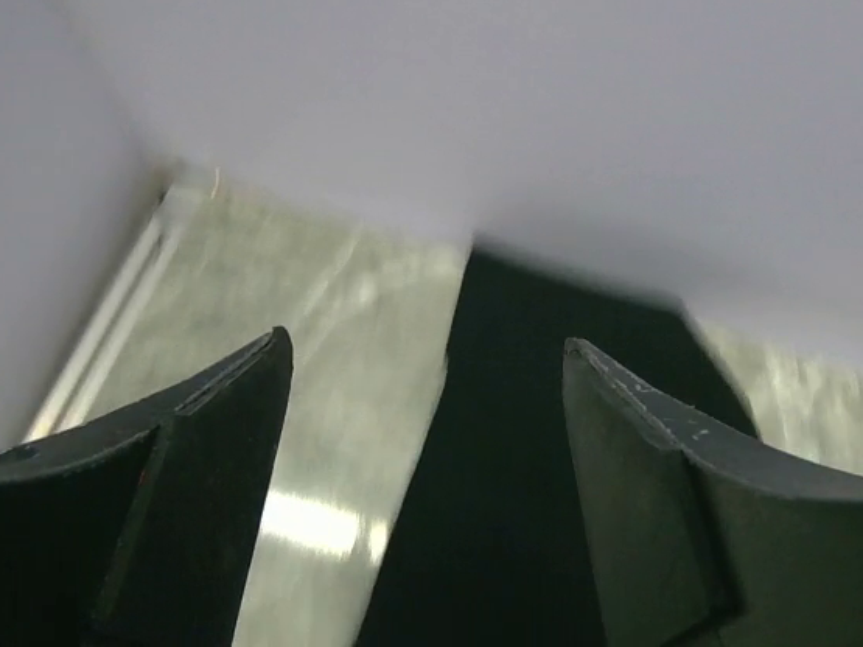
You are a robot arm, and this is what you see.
To line the gripper up with the black fabric at (485, 562), it needs to move 1 in right.
